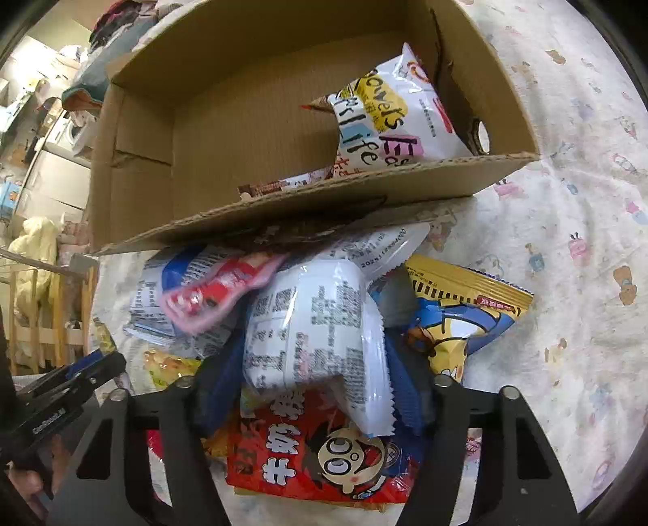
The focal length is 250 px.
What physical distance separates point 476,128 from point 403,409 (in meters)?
0.144

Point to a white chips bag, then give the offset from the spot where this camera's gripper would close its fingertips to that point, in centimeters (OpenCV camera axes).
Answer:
[388,117], offset (3.4, -10.8, -3.1)

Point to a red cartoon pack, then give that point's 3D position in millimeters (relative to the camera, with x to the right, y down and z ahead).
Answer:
(316, 461), at (1, 112, 113)

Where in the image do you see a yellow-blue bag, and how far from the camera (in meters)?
(457, 324), 0.093 meters

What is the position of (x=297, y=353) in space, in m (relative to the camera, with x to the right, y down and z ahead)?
(-0.006, 0.030, 0.084)

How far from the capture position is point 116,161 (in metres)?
0.160

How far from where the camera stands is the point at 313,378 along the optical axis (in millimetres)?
80

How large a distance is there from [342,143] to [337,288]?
74mm

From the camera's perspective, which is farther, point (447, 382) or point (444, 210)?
point (444, 210)

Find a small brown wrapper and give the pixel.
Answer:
(280, 185)

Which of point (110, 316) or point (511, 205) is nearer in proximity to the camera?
point (511, 205)

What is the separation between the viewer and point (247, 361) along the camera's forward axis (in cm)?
9.3

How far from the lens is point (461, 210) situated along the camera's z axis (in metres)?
0.140

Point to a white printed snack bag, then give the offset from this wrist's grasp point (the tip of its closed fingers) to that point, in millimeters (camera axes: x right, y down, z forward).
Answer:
[316,324], offset (0, -17, -42)

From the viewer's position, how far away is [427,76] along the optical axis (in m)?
0.093

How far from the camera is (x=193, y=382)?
0.232 ft

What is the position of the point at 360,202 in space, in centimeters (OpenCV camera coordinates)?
(2.4, -3.4, 12.3)

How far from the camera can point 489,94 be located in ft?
0.236

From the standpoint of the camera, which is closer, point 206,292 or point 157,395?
point 157,395

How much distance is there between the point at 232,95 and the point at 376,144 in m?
0.187

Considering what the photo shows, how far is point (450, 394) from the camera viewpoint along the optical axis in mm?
63

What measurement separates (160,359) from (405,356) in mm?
160
